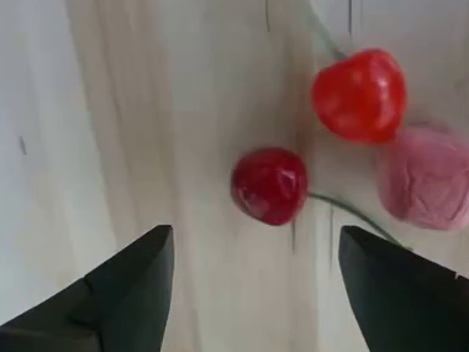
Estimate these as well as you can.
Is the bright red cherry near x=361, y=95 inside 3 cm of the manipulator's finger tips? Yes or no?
no

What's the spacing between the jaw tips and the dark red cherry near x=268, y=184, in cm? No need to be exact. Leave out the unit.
2

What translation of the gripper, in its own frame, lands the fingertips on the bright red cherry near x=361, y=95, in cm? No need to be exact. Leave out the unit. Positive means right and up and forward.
(2, 4, 1)

